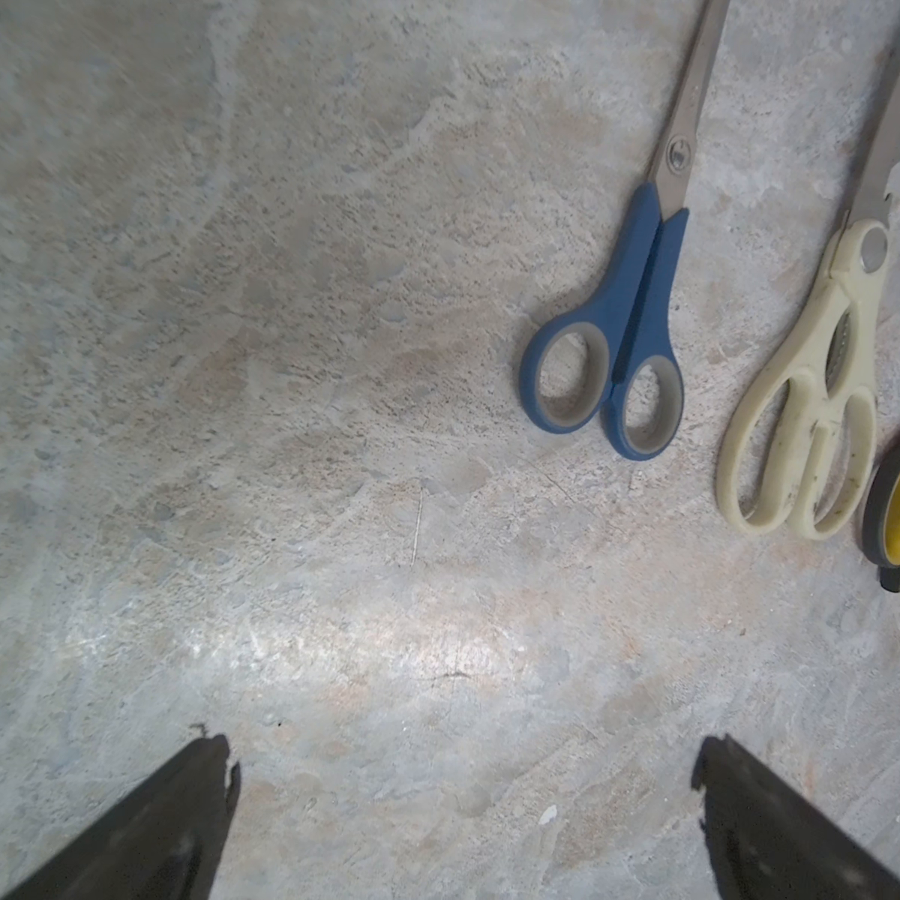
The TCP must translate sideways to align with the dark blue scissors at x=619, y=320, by 4.8 centimetres to the right.
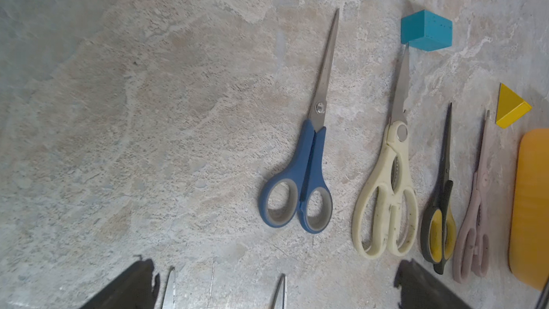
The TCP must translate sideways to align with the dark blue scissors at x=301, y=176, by 1.8 centimetres to the right.
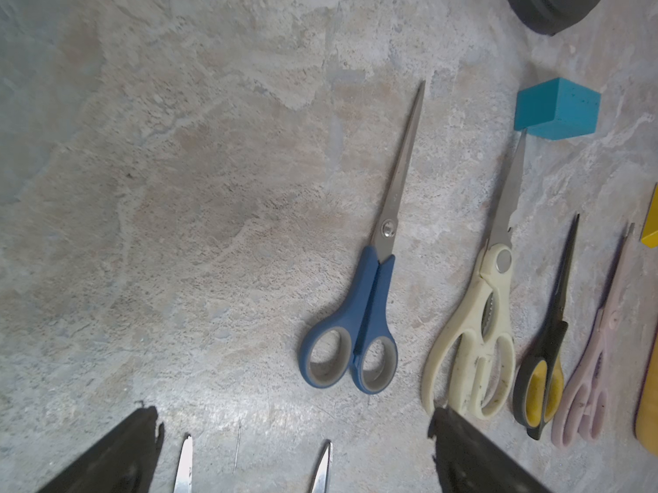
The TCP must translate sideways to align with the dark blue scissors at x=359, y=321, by 3.4 centimetres to the right.
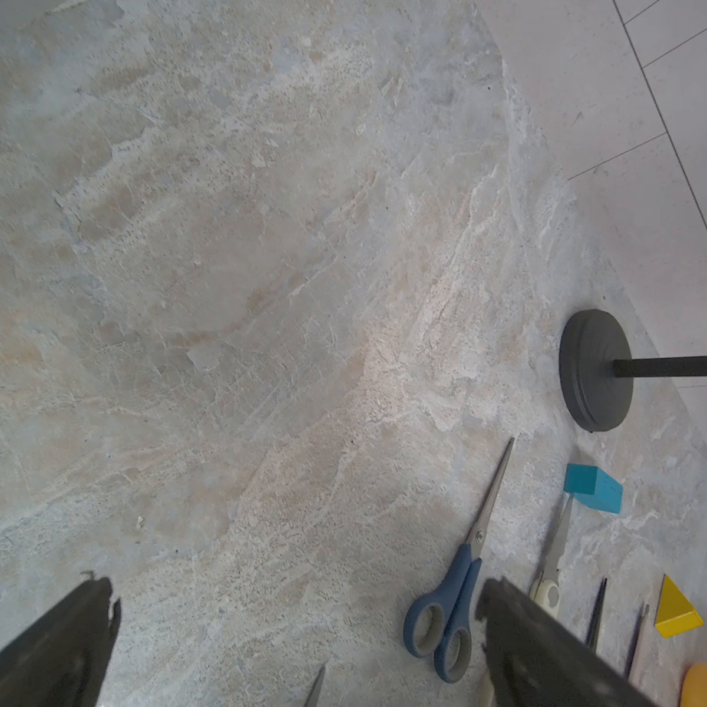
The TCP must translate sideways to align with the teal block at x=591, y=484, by 25.2 centimetres to the right.
